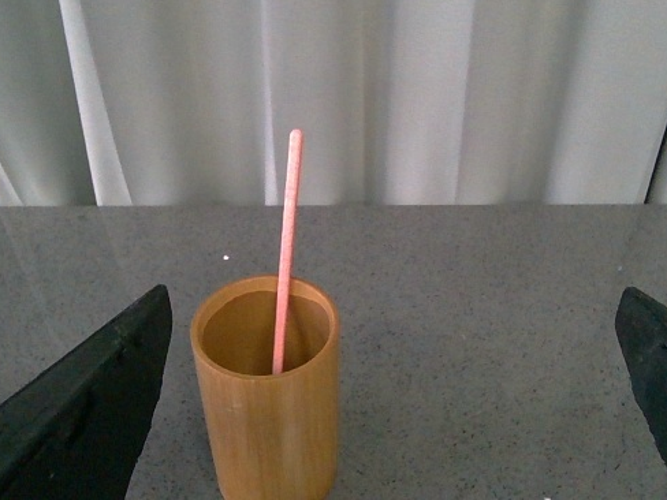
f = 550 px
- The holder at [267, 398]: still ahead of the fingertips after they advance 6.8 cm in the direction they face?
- yep
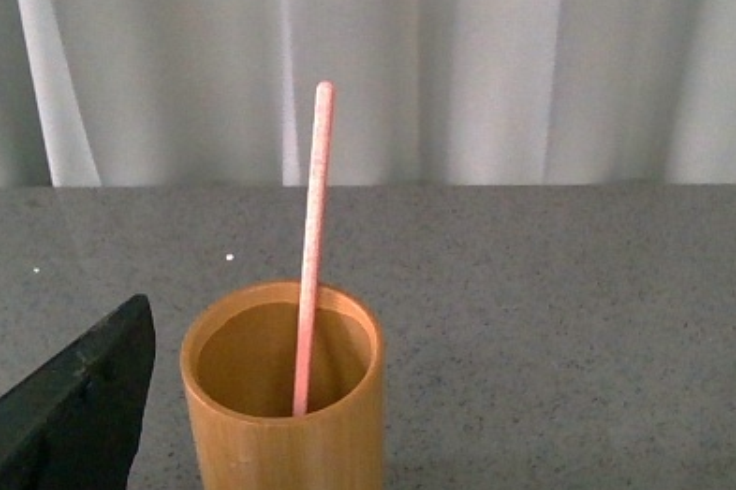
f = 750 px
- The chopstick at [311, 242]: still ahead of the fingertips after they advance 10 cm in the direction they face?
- yep
